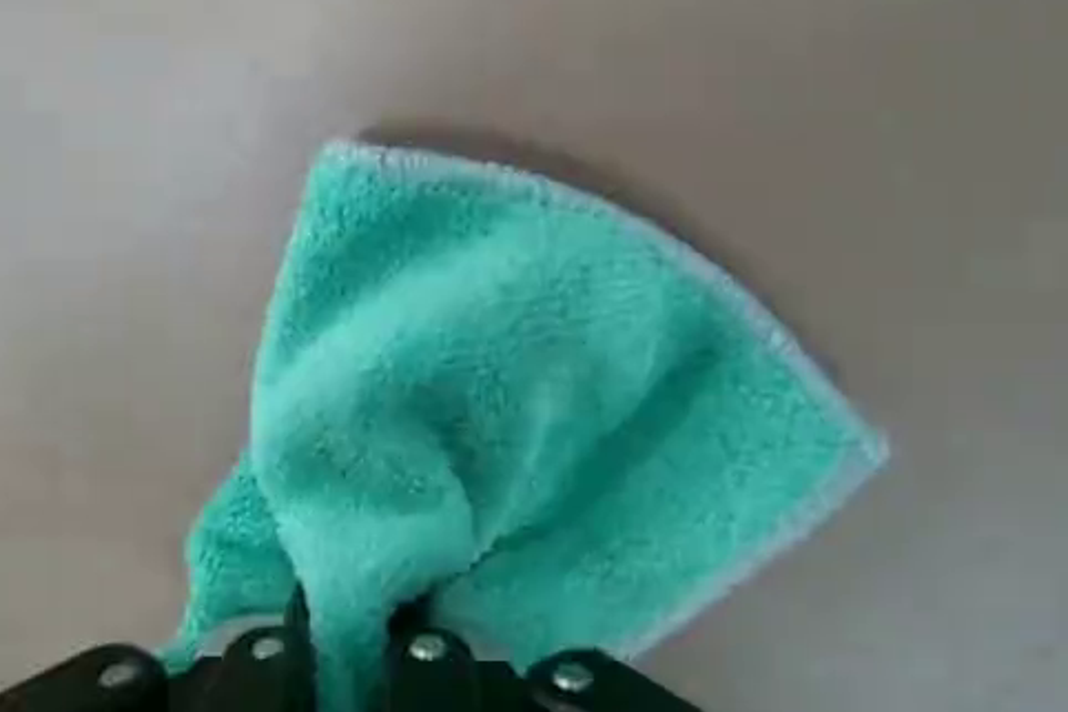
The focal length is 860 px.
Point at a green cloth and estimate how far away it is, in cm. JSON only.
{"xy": [528, 415], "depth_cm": 13.3}
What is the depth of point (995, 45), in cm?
13.1
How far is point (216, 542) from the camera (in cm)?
13.8
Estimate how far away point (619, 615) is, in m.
0.141
